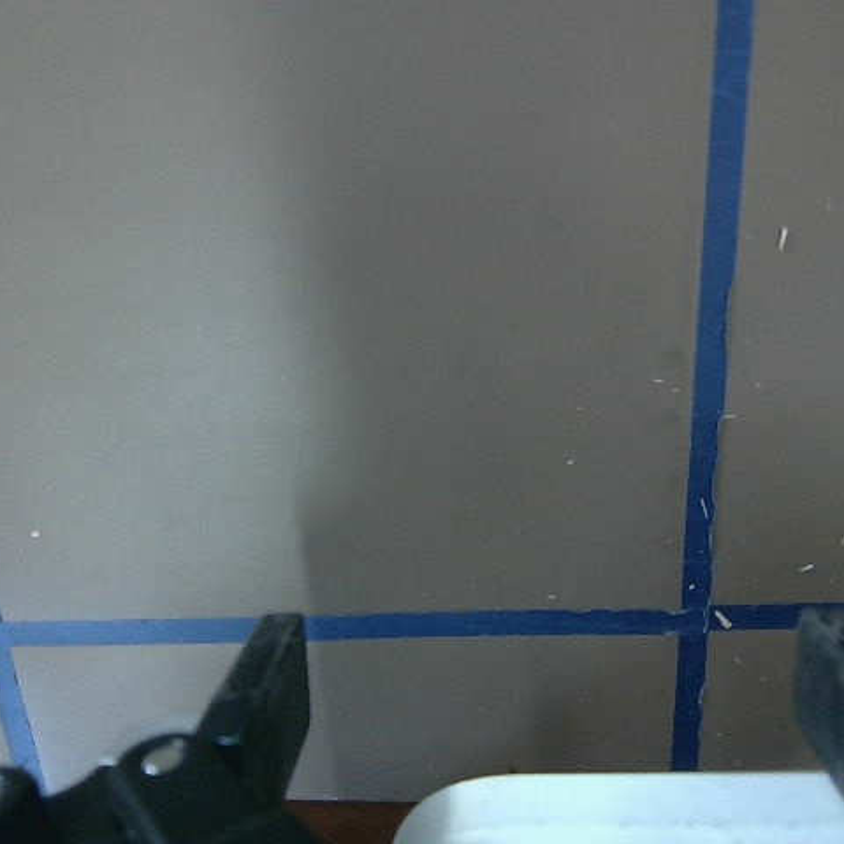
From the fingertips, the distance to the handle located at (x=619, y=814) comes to 4.1 cm.
